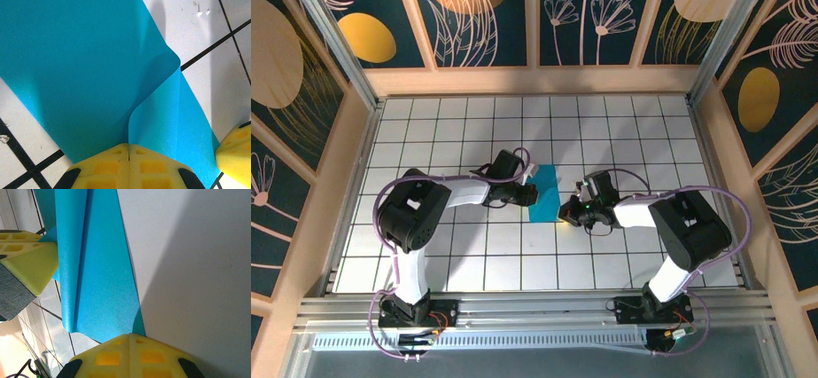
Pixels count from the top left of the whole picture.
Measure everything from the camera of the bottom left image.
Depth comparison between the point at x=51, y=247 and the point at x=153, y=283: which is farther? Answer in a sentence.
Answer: The point at x=51, y=247 is farther.
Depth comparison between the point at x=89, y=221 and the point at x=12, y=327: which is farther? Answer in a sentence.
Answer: The point at x=12, y=327 is farther.
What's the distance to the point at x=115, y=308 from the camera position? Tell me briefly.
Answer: Close to 9.7 cm.
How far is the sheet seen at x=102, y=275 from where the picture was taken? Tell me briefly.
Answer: Roughly 9.6 cm.
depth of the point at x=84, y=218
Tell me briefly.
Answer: About 9.1 cm.
